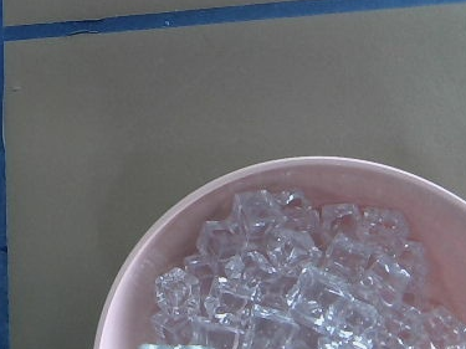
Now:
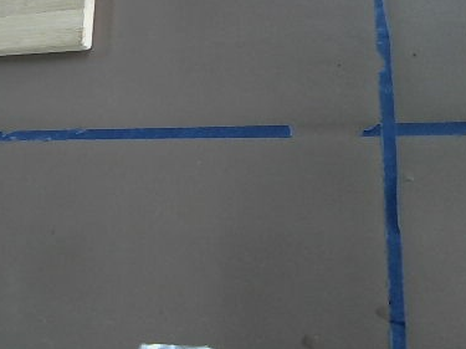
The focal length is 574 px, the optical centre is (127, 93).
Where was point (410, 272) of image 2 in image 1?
[14, 192]
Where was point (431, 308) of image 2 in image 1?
[34, 229]
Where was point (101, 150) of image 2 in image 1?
out of view
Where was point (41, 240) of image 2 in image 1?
out of view
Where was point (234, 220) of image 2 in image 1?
out of view
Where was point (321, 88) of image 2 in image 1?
out of view
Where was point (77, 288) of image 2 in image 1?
out of view
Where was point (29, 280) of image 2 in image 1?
out of view
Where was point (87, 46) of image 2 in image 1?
out of view
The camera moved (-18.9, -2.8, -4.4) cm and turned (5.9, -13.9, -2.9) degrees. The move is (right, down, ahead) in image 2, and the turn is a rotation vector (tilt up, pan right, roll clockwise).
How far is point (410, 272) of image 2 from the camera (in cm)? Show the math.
In image 1: (14, 192)
Lens distortion: small
With the camera's turn undone = (14, 192) rotated by (-5.9, 13.9, 2.9) degrees = (147, 250)
Shift in x = 147 - 410 = -263 px
Pixels from centre = 147 - 127 = 20 px
Depth = (focal length * move right - pixels from centre * move ahead) / shift = (574 * (-18.9) - 20 * (-4.4)) / (-263) = (-10848.6 - (-88)) / (-263) = -10760.6 / (-263) = 40.9 cm
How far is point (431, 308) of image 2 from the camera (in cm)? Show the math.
In image 1: (34, 229)
Lens distortion: small
With the camera's turn undone = (34, 229) rotated by (-5.9, 13.9, 2.9) degrees = (165, 290)
Shift in x = 165 - 431 = -266 px
Pixels from centre = 165 - 127 = 38 px
Depth = (focal length * move right - pixels from centre * move ahead) / shift = (574 * (-18.9) - 38 * (-4.4)) / (-266) = (-10848.6 - (-167.2)) / (-266) = -10681.4 / (-266) = 40.2 cm
